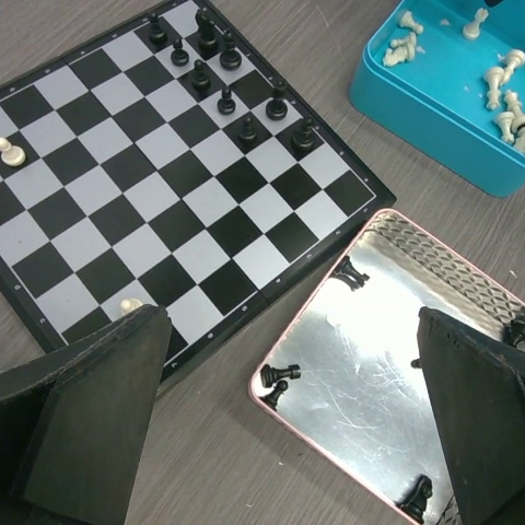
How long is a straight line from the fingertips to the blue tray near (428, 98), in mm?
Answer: That's about 270 mm.
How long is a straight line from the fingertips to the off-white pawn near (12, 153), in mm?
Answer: That's about 298 mm.
